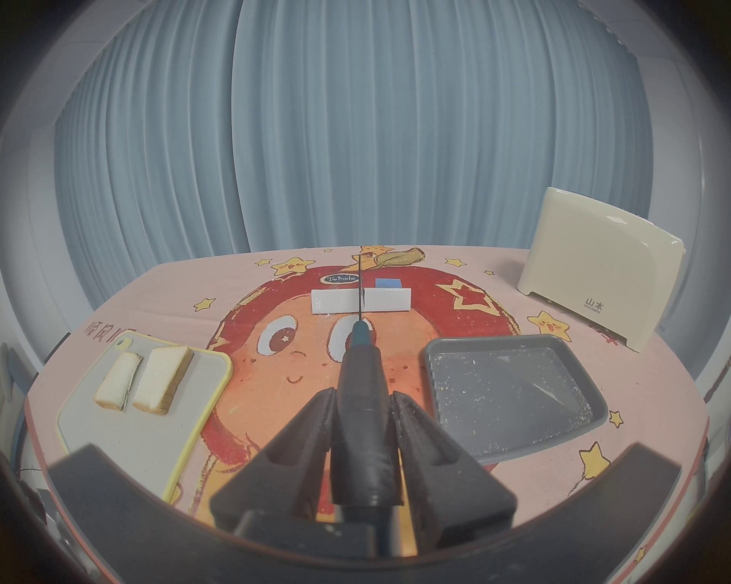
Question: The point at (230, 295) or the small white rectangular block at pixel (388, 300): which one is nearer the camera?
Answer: The small white rectangular block at pixel (388, 300) is closer to the camera.

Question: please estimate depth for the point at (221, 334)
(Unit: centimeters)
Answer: Somewhere near 19.9 centimeters.

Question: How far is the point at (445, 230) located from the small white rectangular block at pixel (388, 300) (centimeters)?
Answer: About 83.1 centimeters, straight-line.

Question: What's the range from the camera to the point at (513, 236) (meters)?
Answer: About 0.879 meters.

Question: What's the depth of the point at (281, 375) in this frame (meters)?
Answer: Roughly 0.157 meters from the viewpoint.

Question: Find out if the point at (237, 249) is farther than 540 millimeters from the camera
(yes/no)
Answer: yes

